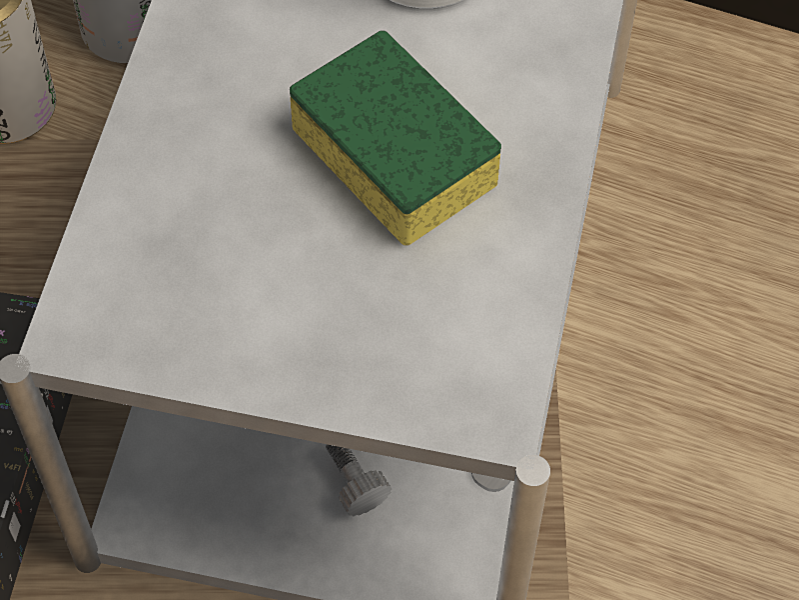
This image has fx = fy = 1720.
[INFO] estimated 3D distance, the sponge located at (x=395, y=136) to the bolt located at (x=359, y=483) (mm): 234
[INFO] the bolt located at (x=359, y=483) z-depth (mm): 961
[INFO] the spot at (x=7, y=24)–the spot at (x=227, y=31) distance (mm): 213
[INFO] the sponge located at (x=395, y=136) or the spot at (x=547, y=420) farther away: spot at (x=547, y=420)
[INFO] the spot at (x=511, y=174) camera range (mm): 844
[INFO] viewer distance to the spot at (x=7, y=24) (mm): 1040
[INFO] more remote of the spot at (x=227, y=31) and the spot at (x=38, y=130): spot at (x=38, y=130)
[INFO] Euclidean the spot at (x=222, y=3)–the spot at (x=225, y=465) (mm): 270
